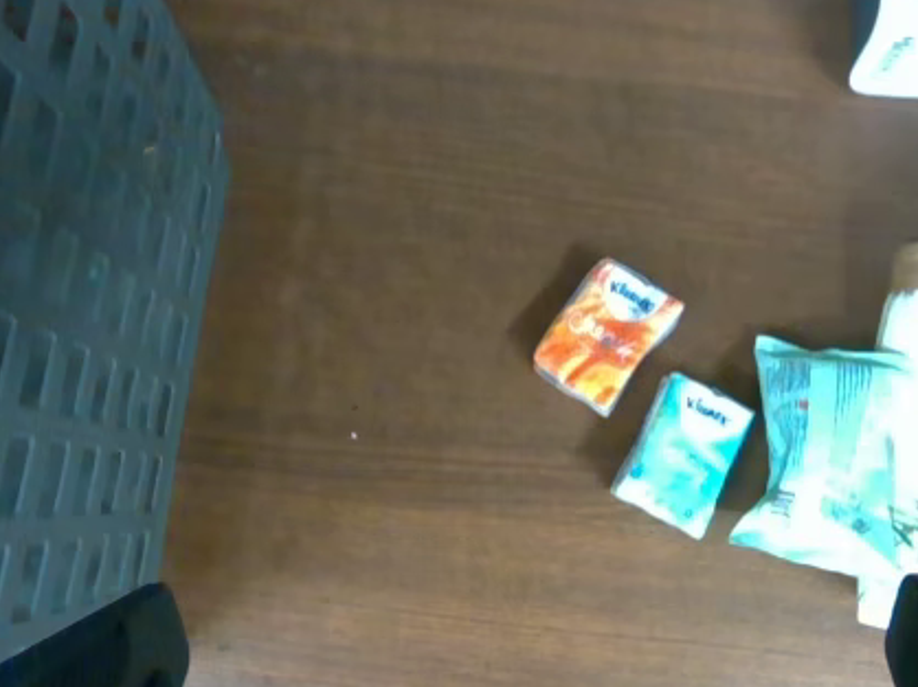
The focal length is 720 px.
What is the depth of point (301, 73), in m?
0.45
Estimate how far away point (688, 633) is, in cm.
39.0
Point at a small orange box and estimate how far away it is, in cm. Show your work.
Position in the image: (616, 321)
Opposite edges: (564, 389), (647, 278)
Span in pixels = √((647 - 564)² + (389 - 278)²) = 139 px
True span ≈ 7.8 cm
Depth = focal length · true span / span in pixels = 720 · 7.8 / 139 = 40.4 cm
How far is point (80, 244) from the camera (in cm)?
26.8
